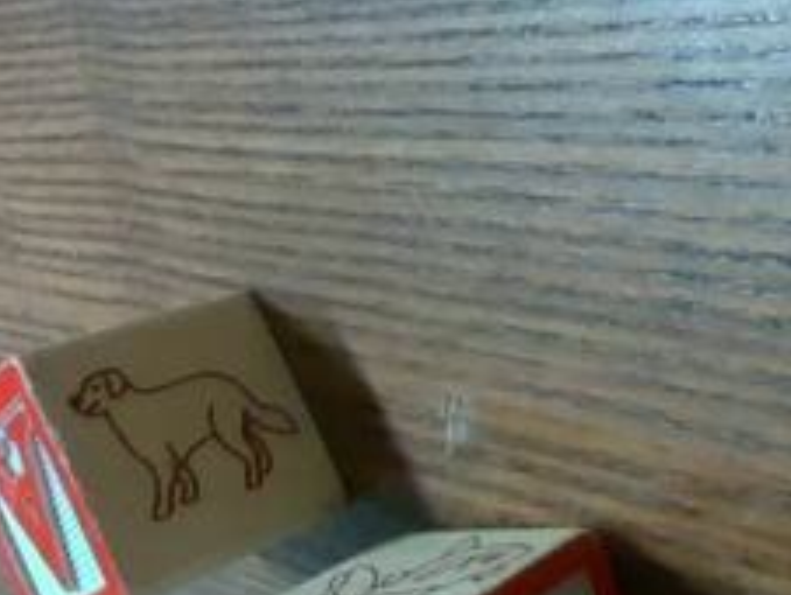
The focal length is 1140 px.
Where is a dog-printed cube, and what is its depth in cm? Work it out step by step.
Location: (141, 460)
Opposite edges: (84, 338), (194, 572)
Size in pixels = √((194 − 84)² + (572 − 338)²) = 259 px
Physical size ≈ 2.8 cm
Distance from the camera = focal length × physical size ÷ size in pixels = 1140 × 2.8 ÷ 259 = 12.3 cm
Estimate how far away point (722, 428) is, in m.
0.098
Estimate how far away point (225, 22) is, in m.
0.127
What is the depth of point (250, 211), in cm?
13.4
